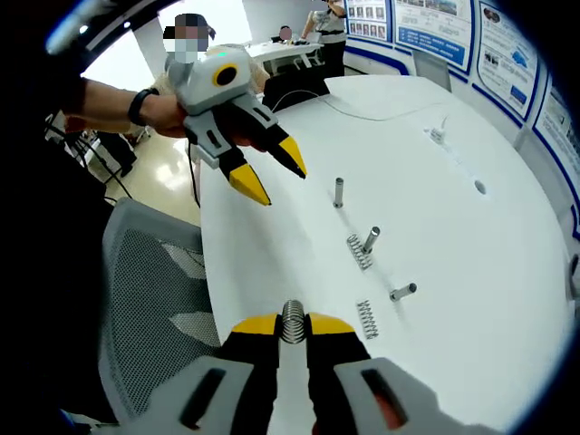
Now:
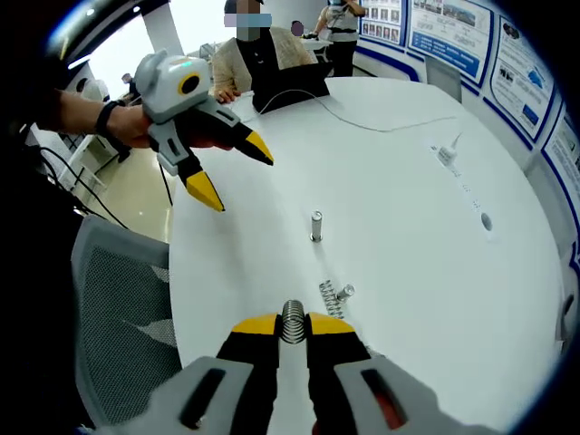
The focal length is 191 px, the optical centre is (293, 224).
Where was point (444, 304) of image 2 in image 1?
[454, 254]
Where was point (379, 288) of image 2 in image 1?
[396, 241]
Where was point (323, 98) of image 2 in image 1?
[324, 96]
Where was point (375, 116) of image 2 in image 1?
[372, 108]
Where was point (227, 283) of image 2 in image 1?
[263, 251]
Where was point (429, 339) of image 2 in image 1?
[446, 284]
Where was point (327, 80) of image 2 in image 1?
[326, 80]
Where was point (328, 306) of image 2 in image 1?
[356, 259]
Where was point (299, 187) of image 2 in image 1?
[317, 168]
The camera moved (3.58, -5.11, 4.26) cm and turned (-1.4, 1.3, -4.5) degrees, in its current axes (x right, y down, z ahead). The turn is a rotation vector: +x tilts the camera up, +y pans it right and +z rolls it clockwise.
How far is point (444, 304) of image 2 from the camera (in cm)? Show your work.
In image 1: (454, 254)
Lens distortion: too large to triangulate
Depth by eye: about 19.2 cm
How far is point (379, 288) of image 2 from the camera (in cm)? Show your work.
In image 1: (396, 241)
Lens distortion: too large to triangulate
Depth by eye: about 21.9 cm
